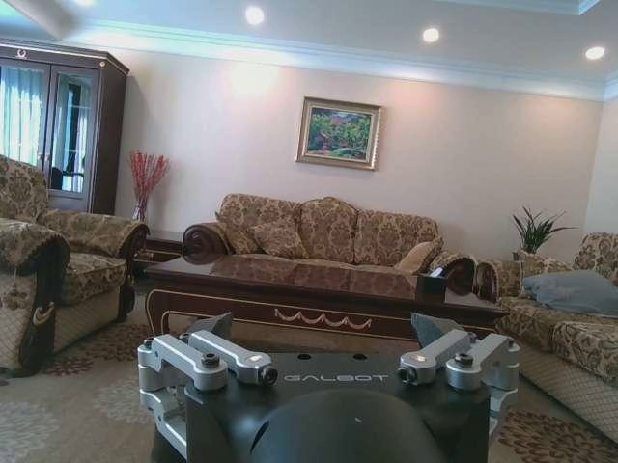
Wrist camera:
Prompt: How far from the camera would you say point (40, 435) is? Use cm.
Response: 125.9 cm

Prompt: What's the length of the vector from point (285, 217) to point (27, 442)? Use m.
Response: 2.531 m

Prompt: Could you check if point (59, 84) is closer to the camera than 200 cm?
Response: no

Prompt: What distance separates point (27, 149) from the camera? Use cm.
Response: 348.2 cm

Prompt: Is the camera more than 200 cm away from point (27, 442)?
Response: no

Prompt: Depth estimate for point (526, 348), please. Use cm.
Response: 217.2 cm

